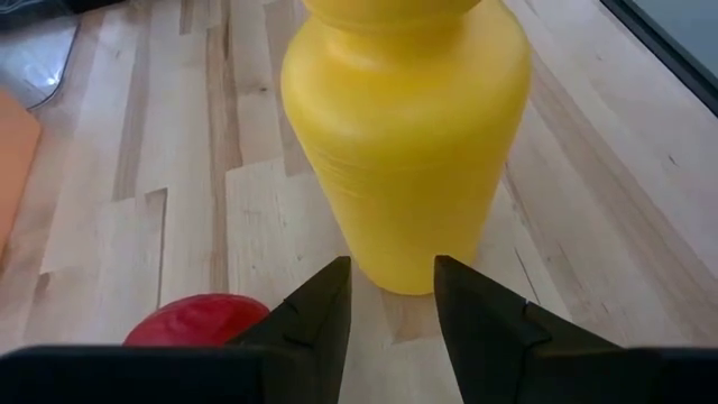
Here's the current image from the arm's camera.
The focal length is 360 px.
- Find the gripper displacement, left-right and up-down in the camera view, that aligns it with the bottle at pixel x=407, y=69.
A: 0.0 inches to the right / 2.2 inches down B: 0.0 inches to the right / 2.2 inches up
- B
